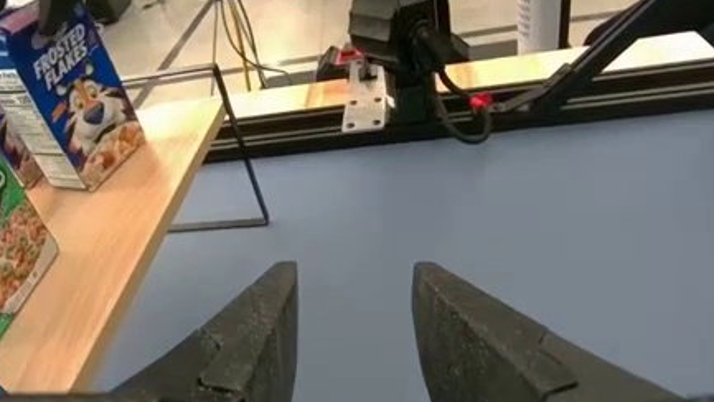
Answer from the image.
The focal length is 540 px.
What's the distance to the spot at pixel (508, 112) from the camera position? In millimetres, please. 606
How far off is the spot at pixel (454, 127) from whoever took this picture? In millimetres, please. 611
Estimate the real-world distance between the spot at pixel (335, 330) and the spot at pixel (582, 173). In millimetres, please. 290
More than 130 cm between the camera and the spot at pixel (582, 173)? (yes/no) No.
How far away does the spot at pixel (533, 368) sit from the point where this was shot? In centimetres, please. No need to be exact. 7
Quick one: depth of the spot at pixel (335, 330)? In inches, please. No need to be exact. 17
